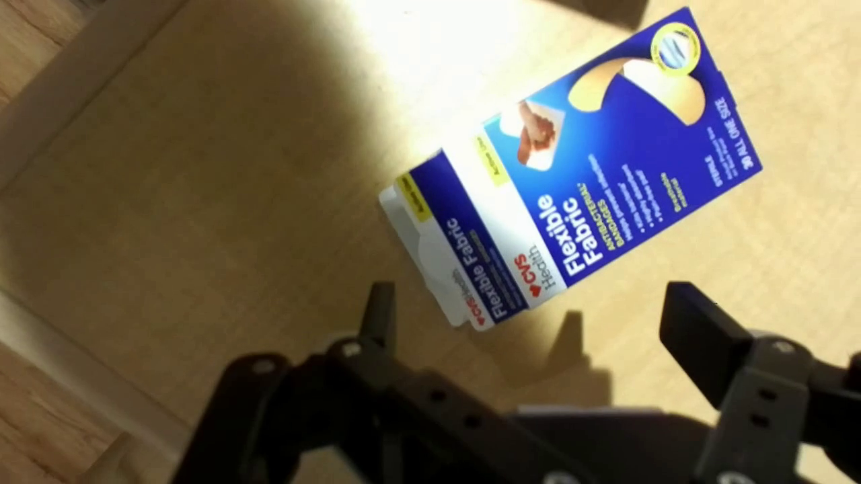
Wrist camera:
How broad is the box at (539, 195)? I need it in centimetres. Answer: 6.9
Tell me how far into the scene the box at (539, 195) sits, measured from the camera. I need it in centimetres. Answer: 18.0
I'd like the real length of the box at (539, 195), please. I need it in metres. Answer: 0.135
